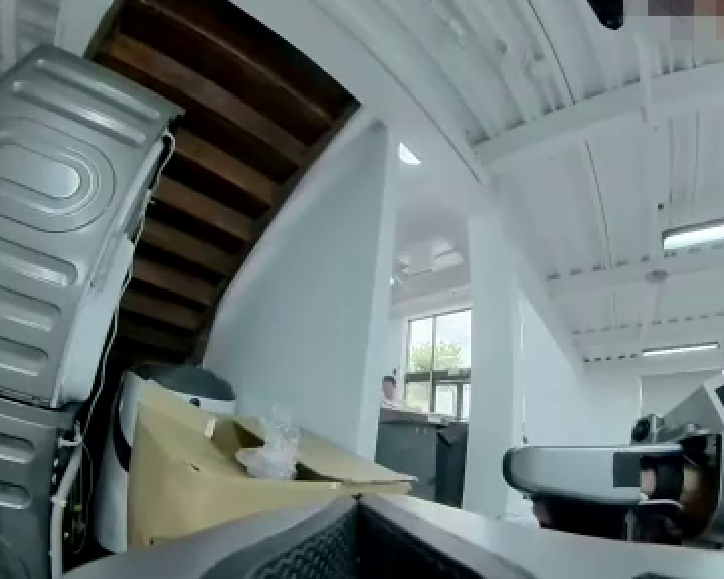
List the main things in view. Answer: There are grey ribbed metal panels, a wooden staircase seen from below, an open cardboard box with clear plastic, white walls, a window, ceiling lights, a person in the background and some black and white equipment.
Is the camera closer to pixel (306, 79) than to pixel (610, 391)? Answer: yes
Estimate the real-world distance between pixel (306, 79) and the spot at (204, 469). [feet] Roughly is fine. Answer: approximately 6 ft
Is pixel (113, 246) further back in the scene than the spot at (204, 469)? Answer: yes
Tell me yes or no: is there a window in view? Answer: Yes, there is a window in the background with greenery visible through it.
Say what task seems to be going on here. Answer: No clear task is going on; the camera just looks up across a white room used partly for storage.
